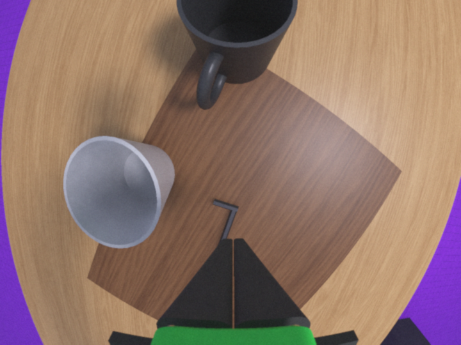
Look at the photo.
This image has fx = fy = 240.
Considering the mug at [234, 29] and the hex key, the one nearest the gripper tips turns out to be the hex key.
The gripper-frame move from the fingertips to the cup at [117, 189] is 123 millimeters to the left, 6 millimeters up and 95 millimeters forward.
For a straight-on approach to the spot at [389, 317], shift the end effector 280 millimeters to the right and 242 millimeters down.
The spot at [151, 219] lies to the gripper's left.
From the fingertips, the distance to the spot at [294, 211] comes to 137 millimeters.
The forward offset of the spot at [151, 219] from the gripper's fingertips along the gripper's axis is 50 millimeters.
